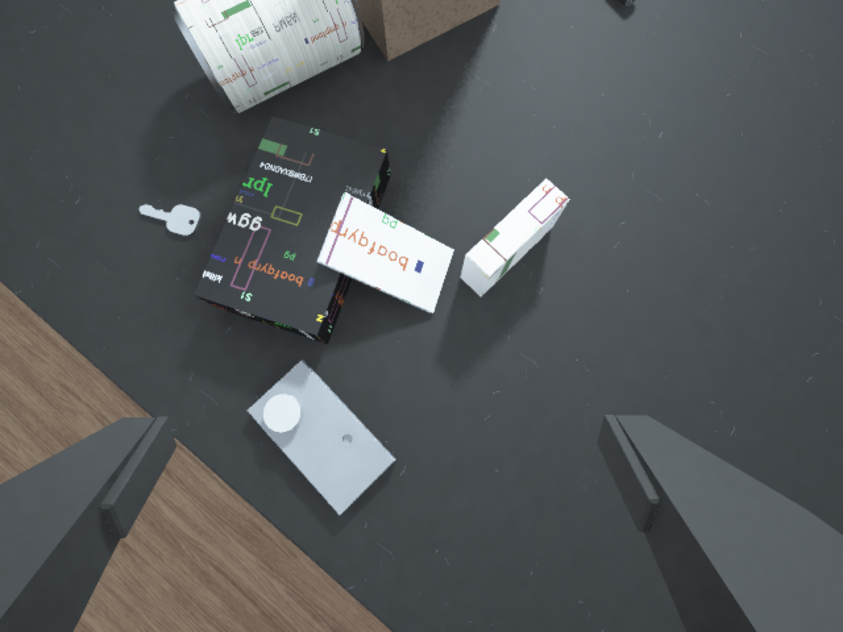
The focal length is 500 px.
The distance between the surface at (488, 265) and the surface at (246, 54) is 20.7 cm.
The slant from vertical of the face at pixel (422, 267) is 60 deg.
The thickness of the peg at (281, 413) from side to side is 2.4 cm.
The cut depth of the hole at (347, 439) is 0.3 cm.
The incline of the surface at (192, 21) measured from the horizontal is 7 deg.
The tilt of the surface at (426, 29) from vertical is 0 deg.
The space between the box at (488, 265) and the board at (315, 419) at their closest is 11.7 cm.
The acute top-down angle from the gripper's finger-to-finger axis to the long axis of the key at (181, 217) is 17 deg.
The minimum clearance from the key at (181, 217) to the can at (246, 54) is 7.4 cm.
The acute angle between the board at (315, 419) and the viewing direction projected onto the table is 41 deg.
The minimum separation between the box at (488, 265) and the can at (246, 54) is 16.6 cm.
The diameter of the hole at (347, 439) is 0.6 cm.
